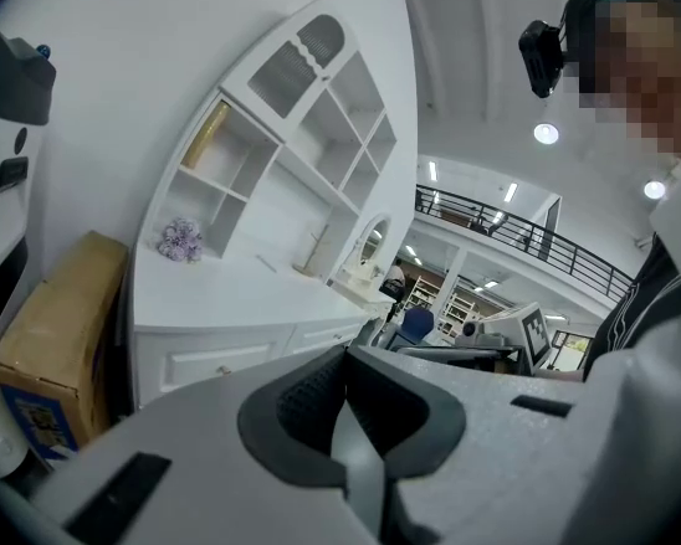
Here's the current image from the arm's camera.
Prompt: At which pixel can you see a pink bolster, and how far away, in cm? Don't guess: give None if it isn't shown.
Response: None

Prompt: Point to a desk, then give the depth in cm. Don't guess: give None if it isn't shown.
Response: [225, 314], 37.9 cm

